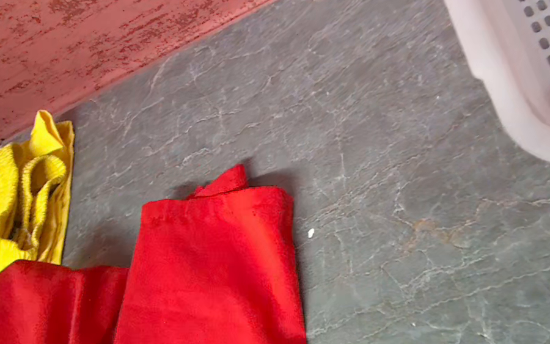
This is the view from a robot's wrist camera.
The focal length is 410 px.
**What is the depth value of the surface at column 311, row 88?**
roughly 41.0 cm

**Range to the surface at column 316, row 0?**
roughly 45.3 cm

**Is it more than 29 cm from the camera to the surface at column 139, row 313? (Y/N)**
Y

**Tell me the distance from the camera to the surface at column 423, row 9.**
roughly 36.2 cm

**From where the camera sits, does the surface at column 462, row 214 lie nearer than the surface at column 157, row 98? (Y/N)**
Y

**Give me the depth of the surface at column 275, row 266.**
roughly 33.8 cm

**Distance between the surface at column 423, row 9 and the surface at column 275, row 266 please**
roughly 25.2 cm

